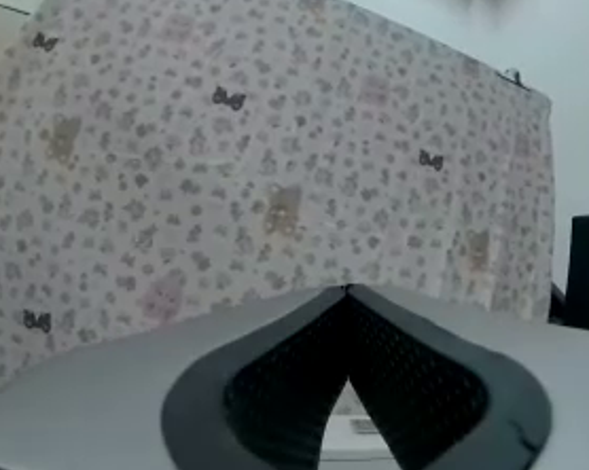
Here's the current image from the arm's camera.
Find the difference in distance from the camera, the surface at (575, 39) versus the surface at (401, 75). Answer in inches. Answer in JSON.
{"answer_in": 31.4}
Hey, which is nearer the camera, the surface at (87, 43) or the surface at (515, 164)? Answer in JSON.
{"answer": "surface at (87, 43)"}
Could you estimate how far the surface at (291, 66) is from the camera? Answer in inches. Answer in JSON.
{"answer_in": 31.0}
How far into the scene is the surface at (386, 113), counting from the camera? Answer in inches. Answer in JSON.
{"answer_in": 32.6}
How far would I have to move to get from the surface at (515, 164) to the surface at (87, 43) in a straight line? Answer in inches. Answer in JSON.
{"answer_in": 55.1}
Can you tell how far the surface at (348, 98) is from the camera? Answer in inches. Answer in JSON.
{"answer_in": 31.8}
